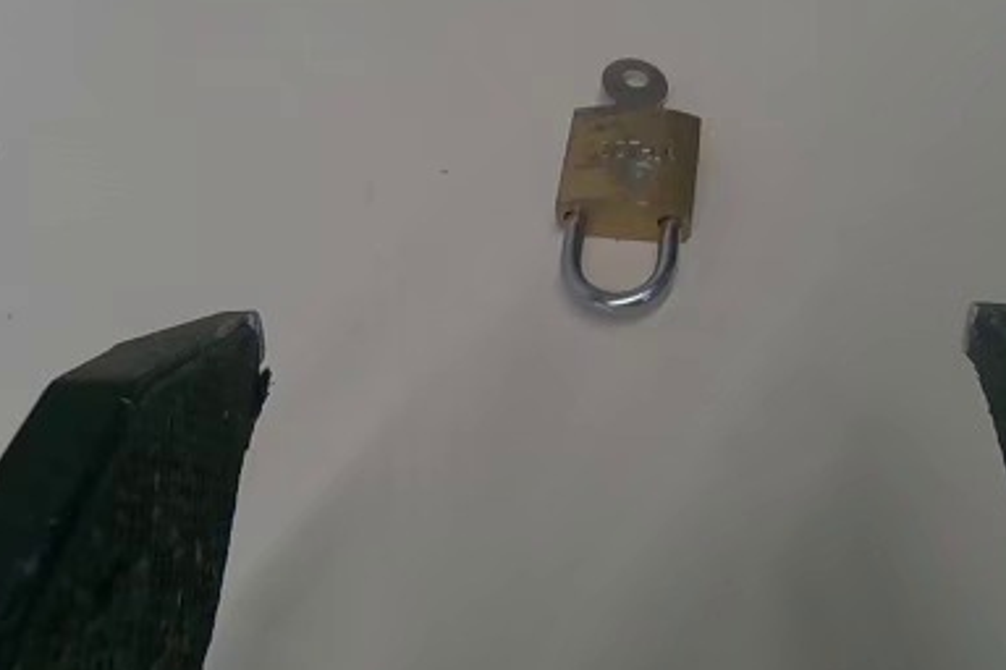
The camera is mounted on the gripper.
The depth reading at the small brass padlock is 0.180 m.
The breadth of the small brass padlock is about 0.022 m.
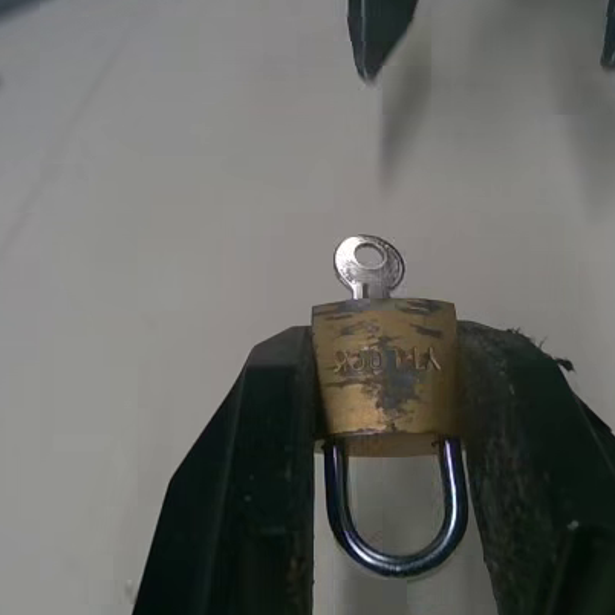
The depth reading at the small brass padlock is 0.086 m.
